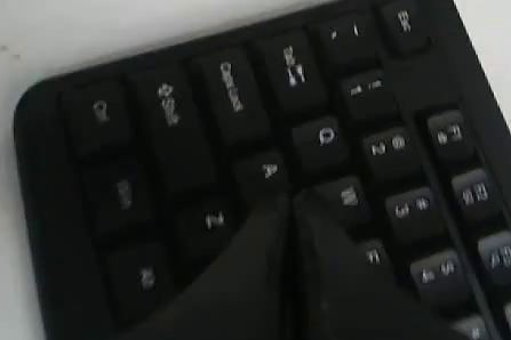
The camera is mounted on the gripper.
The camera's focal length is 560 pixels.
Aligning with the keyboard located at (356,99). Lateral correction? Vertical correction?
right by 2.1 centimetres / up by 1.7 centimetres

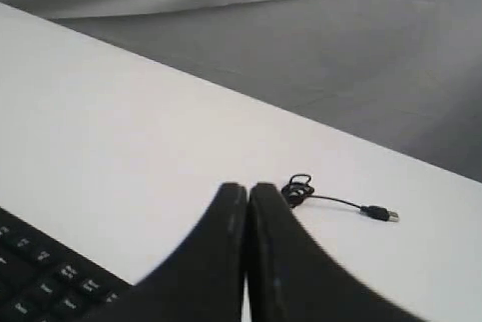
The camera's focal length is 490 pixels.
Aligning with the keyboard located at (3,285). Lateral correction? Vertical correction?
left by 14.7 centimetres / down by 13.8 centimetres

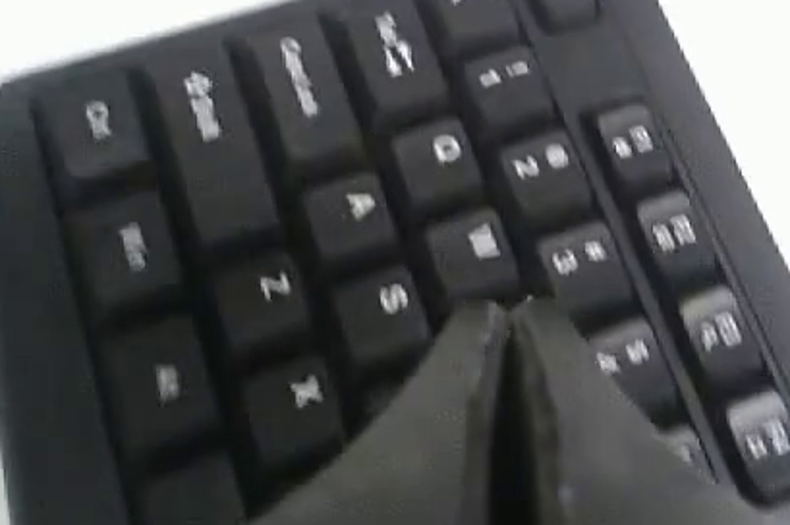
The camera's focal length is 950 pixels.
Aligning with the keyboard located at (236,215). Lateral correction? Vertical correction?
left by 4.8 centimetres / up by 0.2 centimetres

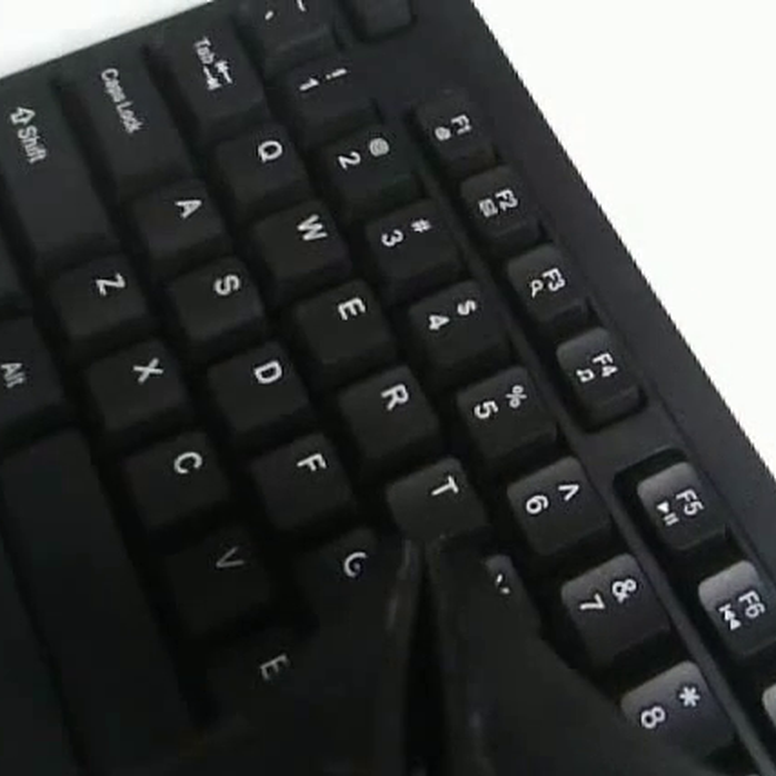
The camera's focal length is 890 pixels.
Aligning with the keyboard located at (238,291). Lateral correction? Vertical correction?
left by 3.2 centimetres / up by 3.4 centimetres

